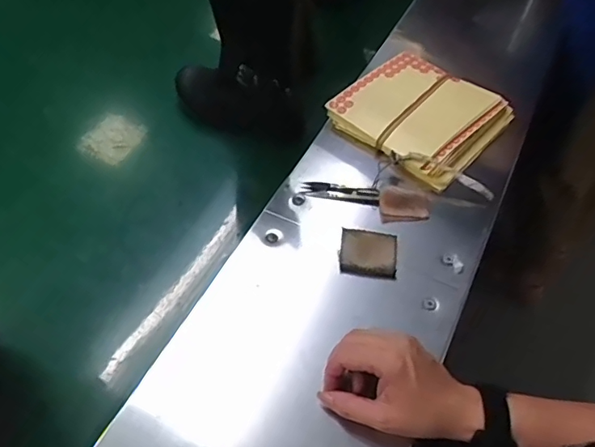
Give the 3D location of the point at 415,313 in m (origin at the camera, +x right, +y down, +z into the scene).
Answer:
(0.122, 0.093, 0.531)

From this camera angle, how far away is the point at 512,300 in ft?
5.180

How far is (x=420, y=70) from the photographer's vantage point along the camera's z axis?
28.95 inches

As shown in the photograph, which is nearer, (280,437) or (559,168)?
(559,168)

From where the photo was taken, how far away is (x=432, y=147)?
0.697 meters

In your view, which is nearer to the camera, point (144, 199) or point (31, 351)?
point (31, 351)

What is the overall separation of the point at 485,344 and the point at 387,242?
4.123 ft

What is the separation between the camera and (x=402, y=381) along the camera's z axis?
1.362 ft

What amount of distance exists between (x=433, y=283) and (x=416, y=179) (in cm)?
15.2

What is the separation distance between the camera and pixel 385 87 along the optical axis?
0.712 metres

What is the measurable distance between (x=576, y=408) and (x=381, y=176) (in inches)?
12.41

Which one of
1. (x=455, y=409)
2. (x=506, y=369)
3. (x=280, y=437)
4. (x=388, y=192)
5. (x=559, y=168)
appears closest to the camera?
(x=455, y=409)

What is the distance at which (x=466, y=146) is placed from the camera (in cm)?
65.2

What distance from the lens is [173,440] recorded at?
140.7 cm

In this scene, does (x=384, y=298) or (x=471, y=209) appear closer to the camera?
(x=384, y=298)

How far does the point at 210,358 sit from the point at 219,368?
36 mm

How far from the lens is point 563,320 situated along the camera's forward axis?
62.32 inches

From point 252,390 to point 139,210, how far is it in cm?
82.4

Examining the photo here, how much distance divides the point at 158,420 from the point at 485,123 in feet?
3.792

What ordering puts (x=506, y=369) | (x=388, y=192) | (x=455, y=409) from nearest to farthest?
1. (x=455, y=409)
2. (x=388, y=192)
3. (x=506, y=369)

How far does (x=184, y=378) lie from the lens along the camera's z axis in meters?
1.353

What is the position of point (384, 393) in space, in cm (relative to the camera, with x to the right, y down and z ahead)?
(7.2, 14.1, 42.5)

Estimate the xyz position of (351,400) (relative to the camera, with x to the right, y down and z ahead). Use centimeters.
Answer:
(4.6, 15.1, 43.8)
